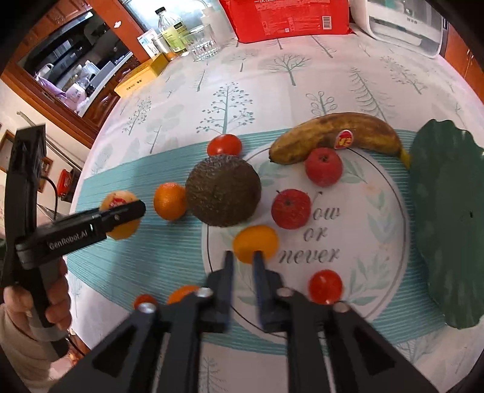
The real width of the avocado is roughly 0.06 metres.
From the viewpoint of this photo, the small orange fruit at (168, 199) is 0.17 metres away.
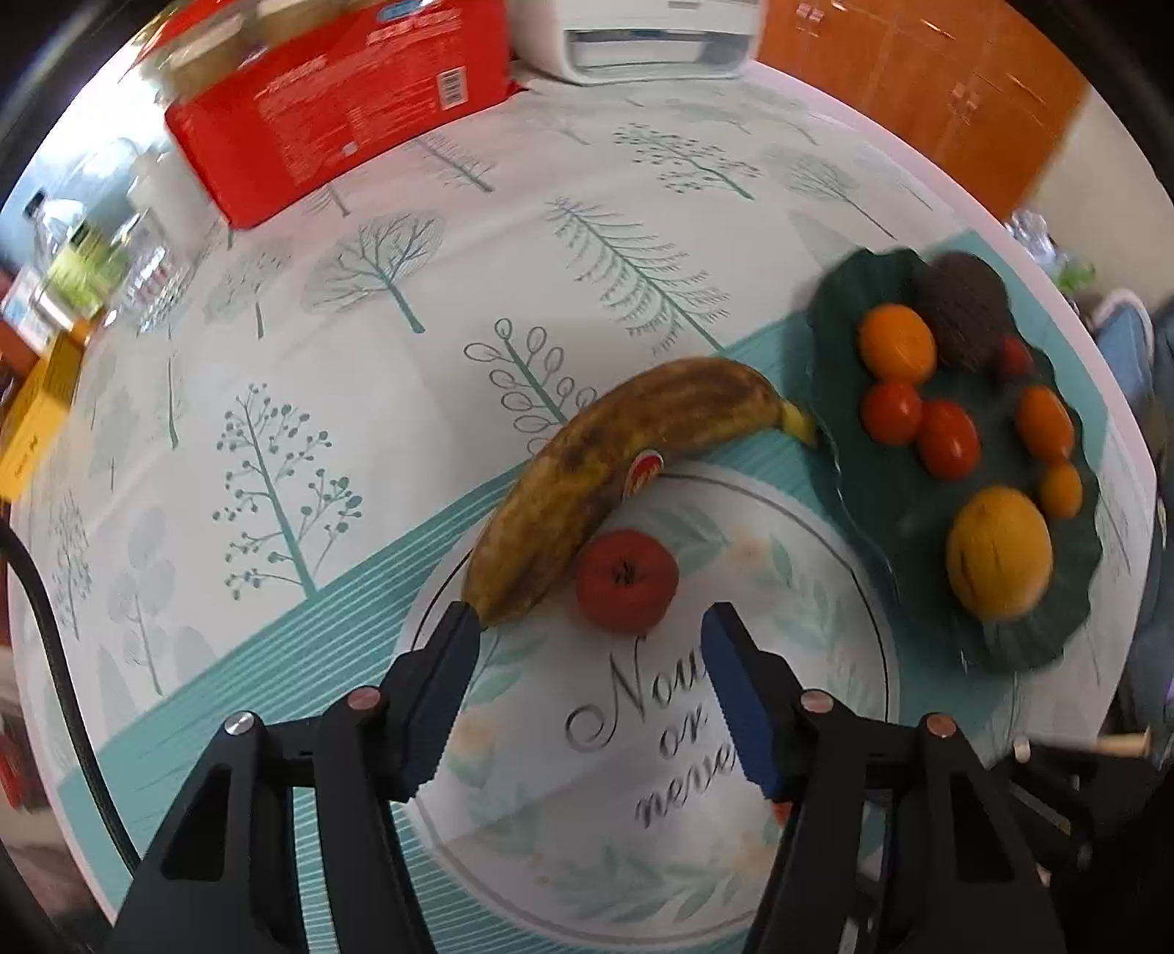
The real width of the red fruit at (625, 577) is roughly 0.03 metres.
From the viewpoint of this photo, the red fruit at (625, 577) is 0.14 metres away.
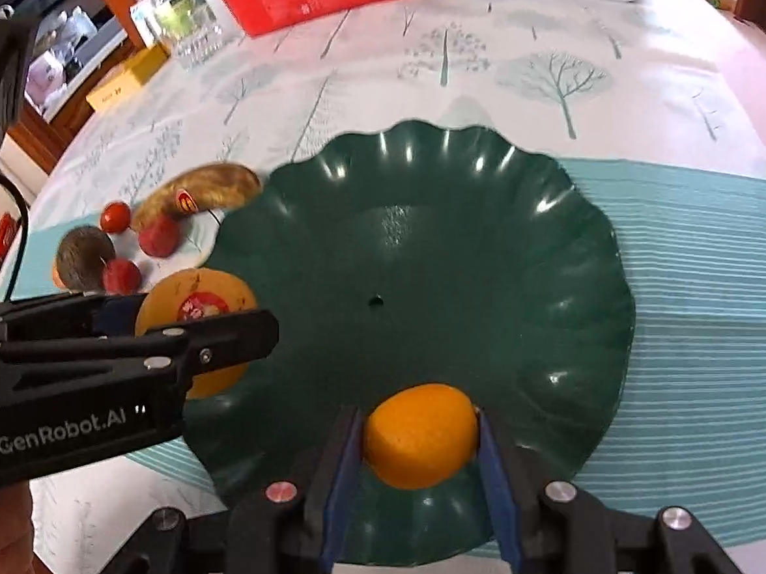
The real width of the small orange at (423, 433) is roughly 0.04 metres.
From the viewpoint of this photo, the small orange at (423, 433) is 0.11 metres away.
